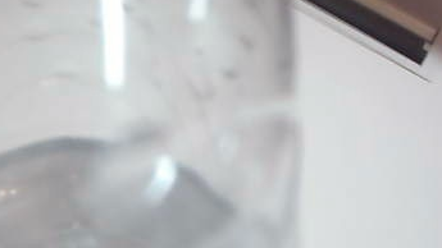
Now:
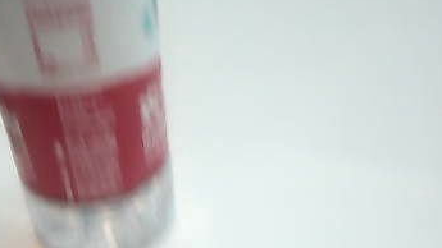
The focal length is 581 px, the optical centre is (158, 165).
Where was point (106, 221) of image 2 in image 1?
out of view
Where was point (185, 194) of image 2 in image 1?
out of view
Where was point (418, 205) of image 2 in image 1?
out of view
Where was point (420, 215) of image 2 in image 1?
out of view
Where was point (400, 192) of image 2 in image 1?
out of view
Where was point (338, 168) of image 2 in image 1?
out of view
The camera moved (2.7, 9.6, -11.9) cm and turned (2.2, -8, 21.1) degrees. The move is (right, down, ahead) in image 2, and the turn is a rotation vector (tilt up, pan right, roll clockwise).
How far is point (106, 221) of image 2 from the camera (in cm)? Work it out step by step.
Same point in image 1: out of view, so can't triangulate
Estimated depth: about 22.1 cm
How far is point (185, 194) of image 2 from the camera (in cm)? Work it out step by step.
Same point in image 1: out of view, so can't triangulate
Estimated depth: about 26.8 cm
